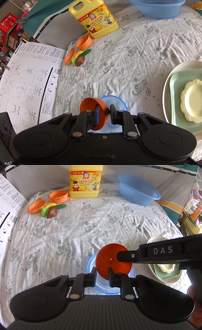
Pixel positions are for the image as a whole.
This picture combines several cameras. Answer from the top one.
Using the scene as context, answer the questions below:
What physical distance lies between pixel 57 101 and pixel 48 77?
21.3 cm

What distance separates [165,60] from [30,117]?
26.50 inches

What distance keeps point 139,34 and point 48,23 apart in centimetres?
60.8

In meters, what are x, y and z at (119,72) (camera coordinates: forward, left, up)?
(0.289, -0.049, 0.036)

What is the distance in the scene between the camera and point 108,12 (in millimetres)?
320

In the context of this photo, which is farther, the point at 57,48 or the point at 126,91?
the point at 57,48

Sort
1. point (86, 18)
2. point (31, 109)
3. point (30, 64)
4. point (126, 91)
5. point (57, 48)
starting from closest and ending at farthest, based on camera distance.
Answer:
point (126, 91)
point (86, 18)
point (31, 109)
point (30, 64)
point (57, 48)

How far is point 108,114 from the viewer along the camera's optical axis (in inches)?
5.58

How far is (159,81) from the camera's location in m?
0.209

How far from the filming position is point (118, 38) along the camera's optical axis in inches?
14.17

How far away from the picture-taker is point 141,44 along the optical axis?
0.945ft

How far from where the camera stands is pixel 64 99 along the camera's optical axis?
0.396 m

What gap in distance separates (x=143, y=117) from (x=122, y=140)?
0.036m

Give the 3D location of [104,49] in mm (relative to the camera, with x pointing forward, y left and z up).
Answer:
(378, 0, 144)

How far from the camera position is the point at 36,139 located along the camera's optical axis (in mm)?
41

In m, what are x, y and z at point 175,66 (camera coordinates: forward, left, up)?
(0.195, -0.192, 0.046)

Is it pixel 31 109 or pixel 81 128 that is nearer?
pixel 81 128

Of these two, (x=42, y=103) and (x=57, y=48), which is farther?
(x=57, y=48)

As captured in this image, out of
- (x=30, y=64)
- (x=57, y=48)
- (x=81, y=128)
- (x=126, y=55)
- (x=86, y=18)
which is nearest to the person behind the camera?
(x=81, y=128)

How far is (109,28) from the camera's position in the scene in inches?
15.19

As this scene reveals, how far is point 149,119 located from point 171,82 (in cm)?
15.2

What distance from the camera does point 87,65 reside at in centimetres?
39.4

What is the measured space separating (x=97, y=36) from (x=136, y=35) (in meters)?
0.202
